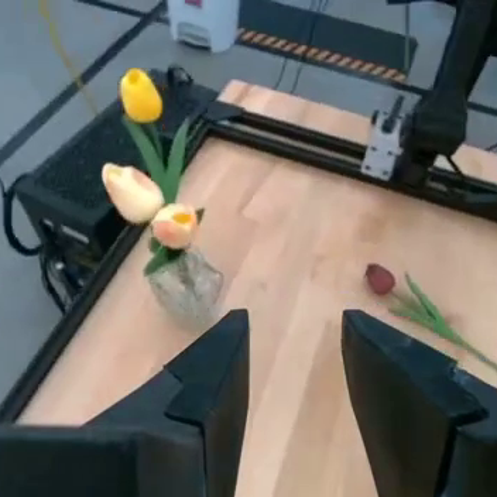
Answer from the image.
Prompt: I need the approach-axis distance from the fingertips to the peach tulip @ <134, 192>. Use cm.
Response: around 22.4 cm

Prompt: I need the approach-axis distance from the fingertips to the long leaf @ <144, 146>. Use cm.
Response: around 36.7 cm

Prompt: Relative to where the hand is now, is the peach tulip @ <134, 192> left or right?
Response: left

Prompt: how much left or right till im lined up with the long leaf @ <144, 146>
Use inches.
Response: left 4.8 in

